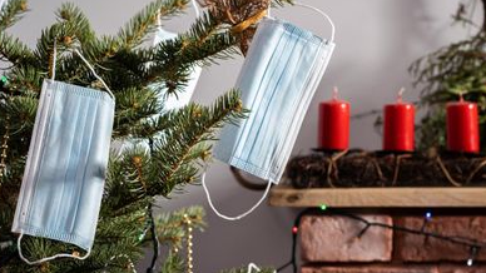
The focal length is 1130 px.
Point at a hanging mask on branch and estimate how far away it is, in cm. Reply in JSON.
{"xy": [65, 165], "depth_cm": 125.6}
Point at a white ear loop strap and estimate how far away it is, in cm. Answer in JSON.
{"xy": [45, 258], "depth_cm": 124.8}
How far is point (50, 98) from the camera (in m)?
1.24
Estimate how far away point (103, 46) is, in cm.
132.2
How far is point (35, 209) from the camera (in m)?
1.24
